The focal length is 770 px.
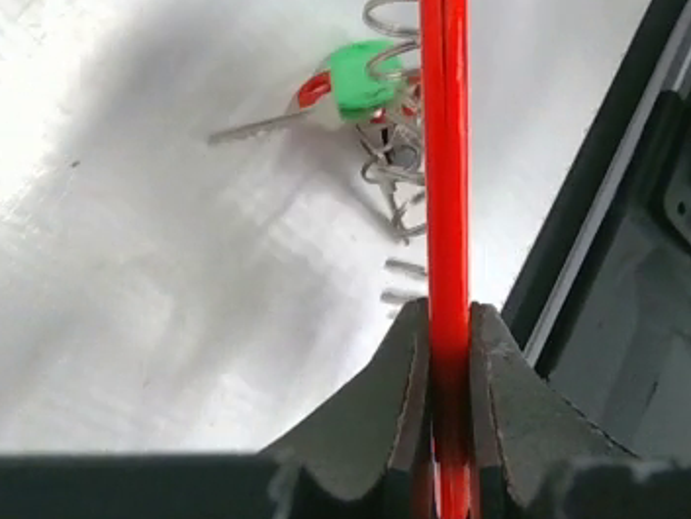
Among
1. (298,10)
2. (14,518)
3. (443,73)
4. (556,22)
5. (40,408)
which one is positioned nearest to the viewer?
(14,518)

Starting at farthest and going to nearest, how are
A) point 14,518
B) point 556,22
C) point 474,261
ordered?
1. point 556,22
2. point 474,261
3. point 14,518

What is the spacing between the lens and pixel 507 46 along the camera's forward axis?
29.4 centimetres

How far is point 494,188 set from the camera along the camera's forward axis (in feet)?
0.955

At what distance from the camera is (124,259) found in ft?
0.724

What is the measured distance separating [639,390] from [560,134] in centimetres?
12.1

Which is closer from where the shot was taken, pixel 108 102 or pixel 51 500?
pixel 51 500

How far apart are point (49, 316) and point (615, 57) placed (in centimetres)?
25.1

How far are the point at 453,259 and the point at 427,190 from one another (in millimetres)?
11

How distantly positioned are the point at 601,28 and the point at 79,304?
0.787 ft

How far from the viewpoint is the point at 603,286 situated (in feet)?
1.054

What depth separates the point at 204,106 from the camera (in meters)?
0.231

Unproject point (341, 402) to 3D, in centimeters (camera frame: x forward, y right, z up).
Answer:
(9.6, 0.0, -1.7)

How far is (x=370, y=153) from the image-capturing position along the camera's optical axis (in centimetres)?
25.2

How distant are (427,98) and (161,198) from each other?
13.6cm

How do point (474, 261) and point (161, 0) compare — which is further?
point (474, 261)

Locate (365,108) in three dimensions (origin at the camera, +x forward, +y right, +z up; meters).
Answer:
(0.226, 0.006, 0.044)

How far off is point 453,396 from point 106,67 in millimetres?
148

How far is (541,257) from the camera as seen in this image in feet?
1.007

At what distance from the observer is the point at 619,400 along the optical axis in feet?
1.071

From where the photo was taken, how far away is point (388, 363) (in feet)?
0.358

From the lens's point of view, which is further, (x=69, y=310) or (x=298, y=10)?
(x=298, y=10)

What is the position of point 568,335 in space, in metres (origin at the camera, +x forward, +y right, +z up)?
(0.312, 0.093, -0.032)
